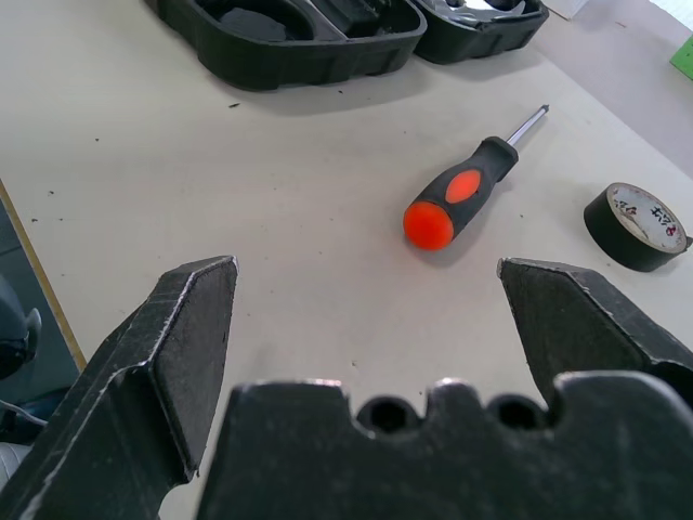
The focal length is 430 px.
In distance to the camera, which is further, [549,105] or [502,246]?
[549,105]

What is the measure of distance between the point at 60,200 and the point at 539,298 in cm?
16.3

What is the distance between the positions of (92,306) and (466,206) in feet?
0.515

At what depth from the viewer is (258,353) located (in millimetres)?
143

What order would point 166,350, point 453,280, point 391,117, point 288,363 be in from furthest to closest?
1. point 391,117
2. point 453,280
3. point 288,363
4. point 166,350

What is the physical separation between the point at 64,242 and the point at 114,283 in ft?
0.080

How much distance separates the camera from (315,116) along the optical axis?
22.5cm

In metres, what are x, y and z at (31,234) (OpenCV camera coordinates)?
(-0.107, -0.008, 0.146)

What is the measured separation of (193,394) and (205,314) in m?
0.015

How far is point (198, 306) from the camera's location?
7.5 cm

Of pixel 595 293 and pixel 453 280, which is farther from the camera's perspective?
pixel 453 280

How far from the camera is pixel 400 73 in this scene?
278 mm

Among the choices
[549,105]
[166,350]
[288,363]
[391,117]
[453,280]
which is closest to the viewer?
[166,350]

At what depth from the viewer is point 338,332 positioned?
0.158 m

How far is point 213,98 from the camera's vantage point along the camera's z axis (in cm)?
21.3

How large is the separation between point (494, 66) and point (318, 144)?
0.200m

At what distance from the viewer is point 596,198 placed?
24.6cm

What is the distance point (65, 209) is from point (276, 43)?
0.399 feet

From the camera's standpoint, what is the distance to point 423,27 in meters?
0.268

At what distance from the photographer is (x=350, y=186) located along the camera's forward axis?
0.666 feet

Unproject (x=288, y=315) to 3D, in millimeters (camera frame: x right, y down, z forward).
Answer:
(-19, 21, 156)

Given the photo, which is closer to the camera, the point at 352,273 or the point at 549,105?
the point at 352,273

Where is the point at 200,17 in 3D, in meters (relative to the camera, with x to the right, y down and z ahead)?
(-0.070, -0.118, 0.208)
